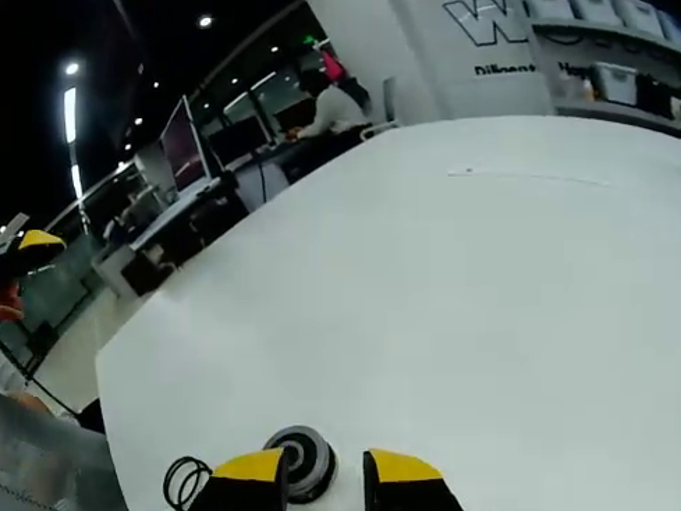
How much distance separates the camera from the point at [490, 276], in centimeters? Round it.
22 cm
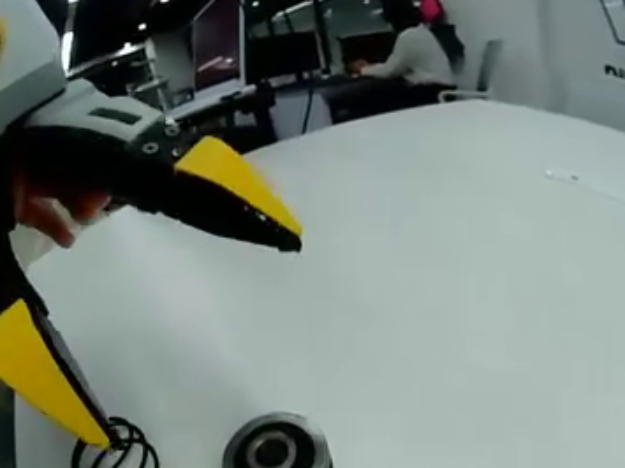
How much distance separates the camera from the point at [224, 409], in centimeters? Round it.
16 cm
